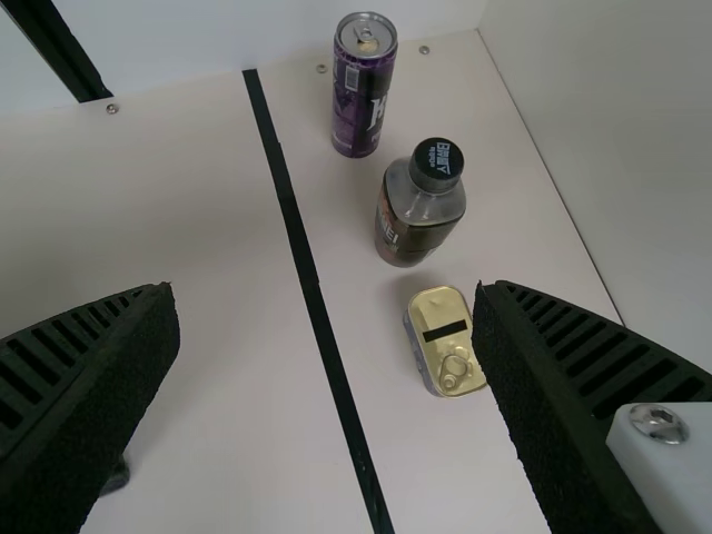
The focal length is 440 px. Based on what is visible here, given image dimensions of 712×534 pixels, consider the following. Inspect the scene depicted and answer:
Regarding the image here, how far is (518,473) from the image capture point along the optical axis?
0.410 meters

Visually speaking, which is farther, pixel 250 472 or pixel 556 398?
pixel 250 472

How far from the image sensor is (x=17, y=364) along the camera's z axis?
2.85 inches

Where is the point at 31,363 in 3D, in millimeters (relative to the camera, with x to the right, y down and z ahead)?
(-57, 17, 75)

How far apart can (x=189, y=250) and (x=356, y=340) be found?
0.655 feet

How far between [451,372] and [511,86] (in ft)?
1.247

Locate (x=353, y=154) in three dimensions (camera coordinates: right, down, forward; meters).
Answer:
(-0.004, -0.129, 0.503)

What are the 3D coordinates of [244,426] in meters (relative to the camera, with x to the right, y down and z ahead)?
(-0.105, 0.150, 0.407)

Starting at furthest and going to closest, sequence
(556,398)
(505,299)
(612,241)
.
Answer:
(612,241)
(505,299)
(556,398)

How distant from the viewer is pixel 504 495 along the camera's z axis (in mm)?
403

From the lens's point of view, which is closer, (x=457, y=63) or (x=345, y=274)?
(x=345, y=274)

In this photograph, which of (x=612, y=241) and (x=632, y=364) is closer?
(x=632, y=364)

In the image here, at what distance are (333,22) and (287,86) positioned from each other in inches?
3.60

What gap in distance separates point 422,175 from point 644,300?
11.12 inches

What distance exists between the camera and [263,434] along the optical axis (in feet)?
1.332

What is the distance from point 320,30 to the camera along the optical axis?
1.718 feet

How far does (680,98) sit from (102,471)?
17.33 inches

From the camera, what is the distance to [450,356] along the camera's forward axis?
398mm

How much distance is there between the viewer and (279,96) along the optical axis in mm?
535

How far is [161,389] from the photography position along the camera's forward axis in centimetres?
41.3

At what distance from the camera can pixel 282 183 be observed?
1.623 feet

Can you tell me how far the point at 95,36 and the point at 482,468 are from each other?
580 mm

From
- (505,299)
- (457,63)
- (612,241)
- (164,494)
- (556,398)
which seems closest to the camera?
(556,398)
